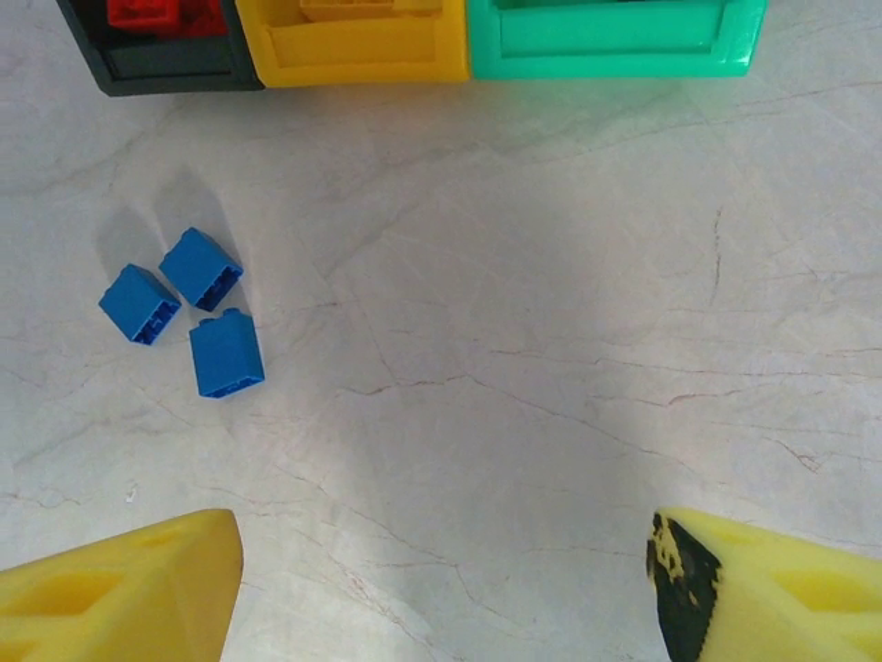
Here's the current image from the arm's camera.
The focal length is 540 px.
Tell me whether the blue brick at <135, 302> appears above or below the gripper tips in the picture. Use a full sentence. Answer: The blue brick at <135, 302> appears above the gripper tips in the picture.
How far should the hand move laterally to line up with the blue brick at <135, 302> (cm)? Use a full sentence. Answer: The lateral shift required before the jaws line up with the blue brick at <135, 302> is 17.6 cm left.
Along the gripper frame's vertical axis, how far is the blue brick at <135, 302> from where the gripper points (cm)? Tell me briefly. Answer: Move the gripper 5.0 cm down.
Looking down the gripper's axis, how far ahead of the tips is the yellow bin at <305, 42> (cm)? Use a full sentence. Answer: The axial distance from the jaws to the yellow bin at <305, 42> is 24.6 cm.
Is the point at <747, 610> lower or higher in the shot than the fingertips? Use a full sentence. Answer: In the shot, the point at <747, 610> appears lower than the fingertips.
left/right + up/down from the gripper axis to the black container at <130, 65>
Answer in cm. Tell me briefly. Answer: Shift 18.7 cm left and 7.4 cm up.
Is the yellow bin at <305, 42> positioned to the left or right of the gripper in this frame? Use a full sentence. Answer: The lateral correction needed for the yellow bin at <305, 42> is to the left.
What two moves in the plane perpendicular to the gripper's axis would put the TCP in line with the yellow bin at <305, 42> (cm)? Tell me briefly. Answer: Move the gripper 6.9 cm left and 8.4 cm up.
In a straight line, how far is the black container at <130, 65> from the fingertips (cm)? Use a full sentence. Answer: From the fingertips, the distance to the black container at <130, 65> comes to 35.5 cm.
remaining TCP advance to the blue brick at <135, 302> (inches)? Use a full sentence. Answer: Along where the gripper points, the separation between its tips and the blue brick at <135, 302> is 8.6 in.
